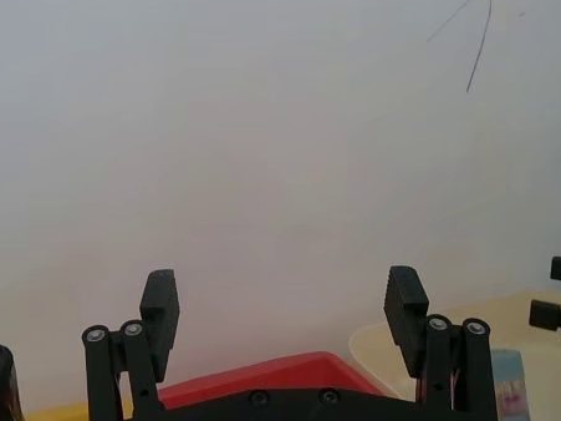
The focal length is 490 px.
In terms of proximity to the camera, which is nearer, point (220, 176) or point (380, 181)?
point (220, 176)

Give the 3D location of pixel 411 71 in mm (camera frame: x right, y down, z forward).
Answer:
(127, -134, 487)

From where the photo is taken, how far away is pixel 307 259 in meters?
0.477

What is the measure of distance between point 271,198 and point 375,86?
0.146 metres

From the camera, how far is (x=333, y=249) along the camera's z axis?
1.620 feet

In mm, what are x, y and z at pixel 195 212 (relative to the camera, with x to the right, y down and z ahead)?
(-68, 2, 395)

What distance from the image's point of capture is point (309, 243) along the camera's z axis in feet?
1.551

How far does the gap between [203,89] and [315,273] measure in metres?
0.212

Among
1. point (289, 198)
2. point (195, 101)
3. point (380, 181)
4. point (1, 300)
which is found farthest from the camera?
point (380, 181)

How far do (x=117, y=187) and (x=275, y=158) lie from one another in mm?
138

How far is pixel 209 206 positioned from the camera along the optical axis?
400mm

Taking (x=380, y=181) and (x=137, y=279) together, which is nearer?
(x=137, y=279)

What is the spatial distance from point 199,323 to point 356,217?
0.192 metres

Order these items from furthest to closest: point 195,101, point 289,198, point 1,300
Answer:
point 289,198 > point 195,101 > point 1,300

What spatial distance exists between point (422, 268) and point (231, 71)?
33.5cm

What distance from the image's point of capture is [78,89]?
1.064 ft

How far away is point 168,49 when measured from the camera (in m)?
0.351

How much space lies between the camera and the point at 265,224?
0.438m

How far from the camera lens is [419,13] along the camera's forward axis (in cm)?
47.1

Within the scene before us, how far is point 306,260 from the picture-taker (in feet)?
1.563

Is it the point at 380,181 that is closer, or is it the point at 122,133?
the point at 122,133

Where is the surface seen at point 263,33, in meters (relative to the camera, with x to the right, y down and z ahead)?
(-0.014, -0.137, 0.389)

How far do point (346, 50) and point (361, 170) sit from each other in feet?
0.374
